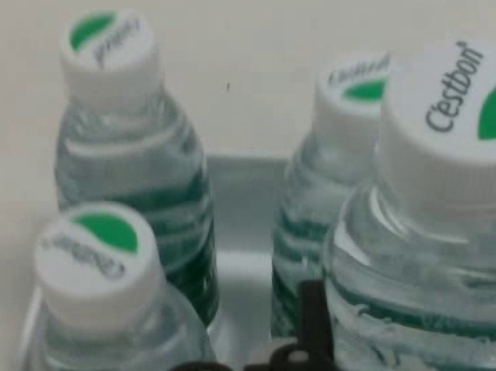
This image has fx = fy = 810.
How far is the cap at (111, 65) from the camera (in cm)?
26.7
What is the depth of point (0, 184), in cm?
47.9
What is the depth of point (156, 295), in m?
0.223
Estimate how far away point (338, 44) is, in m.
0.573
